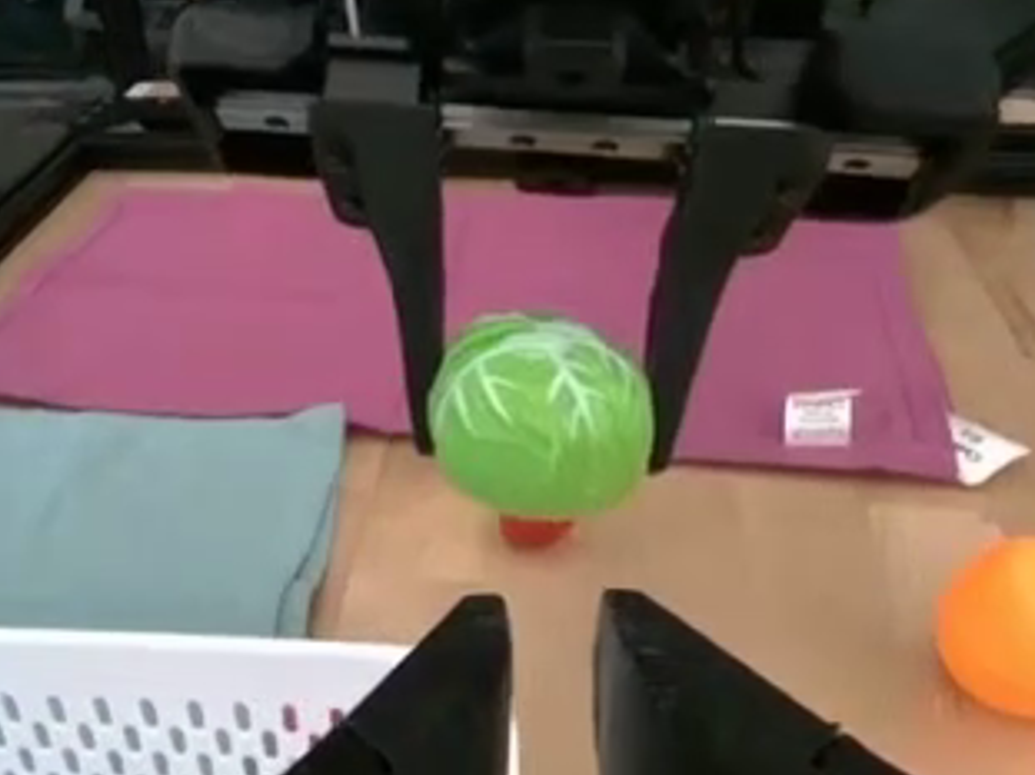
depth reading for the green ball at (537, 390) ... 9in.
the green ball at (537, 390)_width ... 2in.
